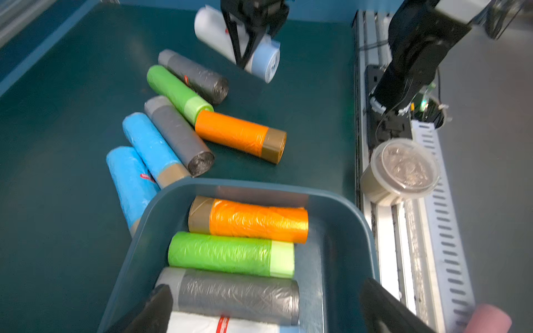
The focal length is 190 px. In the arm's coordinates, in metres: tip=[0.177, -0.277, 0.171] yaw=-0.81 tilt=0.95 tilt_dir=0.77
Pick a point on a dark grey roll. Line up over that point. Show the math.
Dark grey roll: at (204, 81)
Going straight down, the gripper lands at: (263, 282)
Error right in the picture ≈ -0.108 m
Error up in the picture ≈ 0.301 m
Picture right, in the arm's axes = (cos(yaw), sin(yaw)) = (cos(-0.81), sin(-0.81)) = (0.689, -0.724)
Picture up, in the arm's axes = (-sin(yaw), cos(yaw)) = (0.724, 0.689)
Move = error right × picture right + error up × picture up = -0.108 × (0.689, -0.724) + 0.301 × (0.724, 0.689) = (0.144, 0.286) m
Target = tip + move = (0.177, -0.277) + (0.144, 0.286) = (0.321, 0.009) m
Length of the move = √(0.144² + 0.286²) = 0.320 m
Already lined up (within 0.02 m)? 0.320 ≥ 0.02, so no
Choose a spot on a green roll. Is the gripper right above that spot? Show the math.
Green roll: at (230, 254)
Going straight down, the gripper lands at: (263, 282)
Error right in the picture ≈ -0.038 m
Error up in the picture ≈ 0.027 m
Picture right, in the arm's axes = (cos(yaw), sin(yaw)) = (cos(-0.81), sin(-0.81)) = (0.689, -0.724)
Picture up, in the arm's axes = (-sin(yaw), cos(yaw)) = (0.724, 0.689)
Move = error right × picture right + error up × picture up = -0.038 × (0.689, -0.724) + 0.027 × (0.724, 0.689) = (-0.007, 0.046) m
Target = tip + move = (0.177, -0.277) + (-0.007, 0.046) = (0.170, -0.231) m
Length of the move = √((-0.007)² + 0.046²) = 0.047 m
Lined up (within 0.02 m)? 0.047 ≥ 0.02, so no
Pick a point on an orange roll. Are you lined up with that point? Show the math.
Orange roll: at (221, 217)
Going straight down, the gripper lands at: (263, 282)
Error right in the picture ≈ -0.053 m
Error up in the picture ≈ 0.065 m
Picture right, in the arm's axes = (cos(yaw), sin(yaw)) = (cos(-0.81), sin(-0.81)) = (0.689, -0.724)
Picture up, in the arm's axes = (-sin(yaw), cos(yaw)) = (0.724, 0.689)
Move = error right × picture right + error up × picture up = -0.053 × (0.689, -0.724) + 0.065 × (0.724, 0.689) = (0.011, 0.083) m
Target = tip + move = (0.177, -0.277) + (0.011, 0.083) = (0.188, -0.194) m
Length of the move = √(0.011² + 0.083²) = 0.084 m
Lined up (within 0.02 m)? 0.084 ≥ 0.02, so no
